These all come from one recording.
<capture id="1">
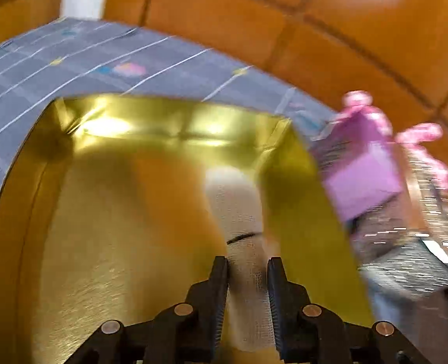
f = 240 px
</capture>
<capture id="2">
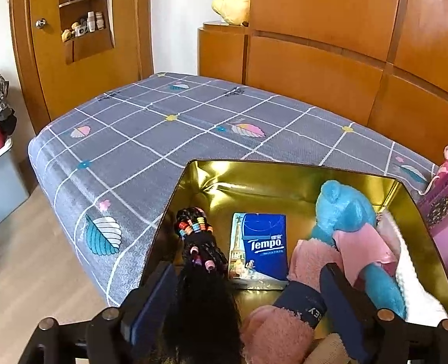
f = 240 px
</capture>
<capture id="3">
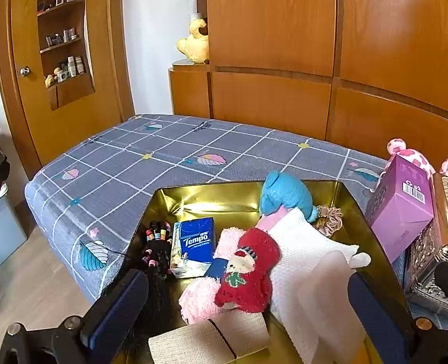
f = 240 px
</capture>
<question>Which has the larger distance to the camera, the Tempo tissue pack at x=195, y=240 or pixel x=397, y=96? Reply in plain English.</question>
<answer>Measured from the camera, the farther of the Tempo tissue pack at x=195, y=240 and pixel x=397, y=96 is pixel x=397, y=96.</answer>
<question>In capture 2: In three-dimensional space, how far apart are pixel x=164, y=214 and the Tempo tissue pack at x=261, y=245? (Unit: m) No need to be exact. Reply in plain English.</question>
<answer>The straight-line distance between pixel x=164, y=214 and the Tempo tissue pack at x=261, y=245 is 0.09 metres.</answer>
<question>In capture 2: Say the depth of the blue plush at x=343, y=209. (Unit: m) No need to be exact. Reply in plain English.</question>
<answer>The image puts the blue plush at x=343, y=209 at a depth of 0.19 metres.</answer>
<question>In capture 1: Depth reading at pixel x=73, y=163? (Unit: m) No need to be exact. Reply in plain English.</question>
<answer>Measured from the camera, pixel x=73, y=163 is 0.21 metres away.</answer>
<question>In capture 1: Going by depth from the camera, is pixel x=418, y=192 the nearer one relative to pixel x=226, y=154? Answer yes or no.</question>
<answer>yes</answer>
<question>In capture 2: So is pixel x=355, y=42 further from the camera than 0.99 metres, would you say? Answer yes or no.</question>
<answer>no</answer>
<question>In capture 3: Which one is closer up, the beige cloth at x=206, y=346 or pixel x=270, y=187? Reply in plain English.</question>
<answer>Of pixel x=270, y=187 and the beige cloth at x=206, y=346, the one nearer the lens is the beige cloth at x=206, y=346.</answer>
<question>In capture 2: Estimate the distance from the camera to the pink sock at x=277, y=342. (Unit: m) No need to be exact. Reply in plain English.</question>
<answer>The estimated depth of the pink sock at x=277, y=342 from the camera is 0.14 metres.</answer>
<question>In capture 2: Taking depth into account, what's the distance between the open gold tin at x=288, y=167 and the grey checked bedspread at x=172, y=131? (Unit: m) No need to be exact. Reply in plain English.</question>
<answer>Taking depth into account, the open gold tin at x=288, y=167 and the grey checked bedspread at x=172, y=131 are 0.26 metres apart.</answer>
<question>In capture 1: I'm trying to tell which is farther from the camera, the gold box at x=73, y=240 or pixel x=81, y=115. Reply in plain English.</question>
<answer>Comparing the gold box at x=73, y=240 with pixel x=81, y=115, the object at greater depth is pixel x=81, y=115.</answer>
